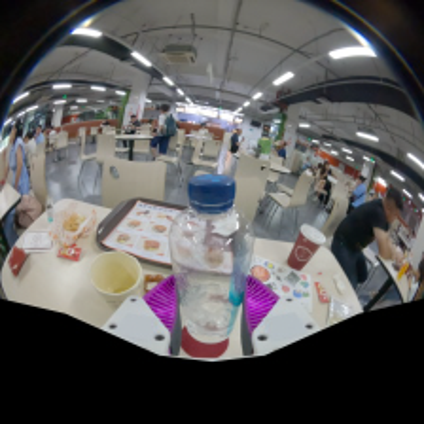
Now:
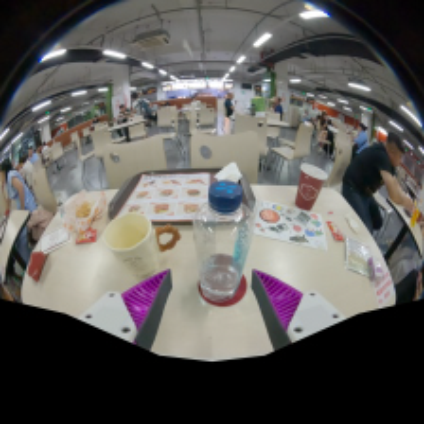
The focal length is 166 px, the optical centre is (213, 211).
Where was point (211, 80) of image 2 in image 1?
[223, 111]
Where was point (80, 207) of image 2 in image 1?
[68, 218]
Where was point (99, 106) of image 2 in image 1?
[112, 109]
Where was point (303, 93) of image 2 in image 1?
[309, 139]
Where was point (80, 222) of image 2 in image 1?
[65, 235]
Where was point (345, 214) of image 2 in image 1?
[333, 275]
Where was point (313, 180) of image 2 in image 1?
[310, 244]
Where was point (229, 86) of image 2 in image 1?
[239, 120]
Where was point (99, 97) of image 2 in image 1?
[115, 99]
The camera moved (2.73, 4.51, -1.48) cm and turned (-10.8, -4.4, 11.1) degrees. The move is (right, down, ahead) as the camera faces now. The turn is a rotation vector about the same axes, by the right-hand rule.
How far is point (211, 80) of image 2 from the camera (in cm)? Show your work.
In image 1: (223, 111)
Lens distortion: too large to triangulate
Depth: about 544.1 cm
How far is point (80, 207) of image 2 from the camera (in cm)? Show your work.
In image 1: (68, 218)
Lens distortion: too large to triangulate
Depth: about 40.3 cm
